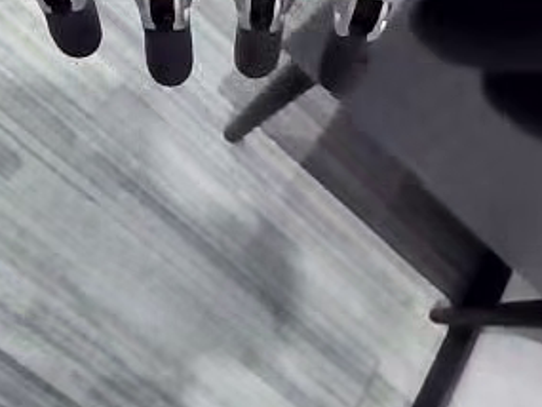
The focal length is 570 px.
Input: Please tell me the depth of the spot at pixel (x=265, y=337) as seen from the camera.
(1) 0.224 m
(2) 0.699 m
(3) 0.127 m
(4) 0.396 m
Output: (2) 0.699 m
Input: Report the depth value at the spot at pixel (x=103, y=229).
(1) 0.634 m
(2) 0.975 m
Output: (1) 0.634 m
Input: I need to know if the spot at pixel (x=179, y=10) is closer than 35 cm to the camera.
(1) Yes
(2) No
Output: (1) Yes
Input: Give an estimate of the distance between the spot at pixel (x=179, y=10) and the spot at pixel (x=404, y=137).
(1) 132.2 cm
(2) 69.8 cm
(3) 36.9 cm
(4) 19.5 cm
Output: (3) 36.9 cm
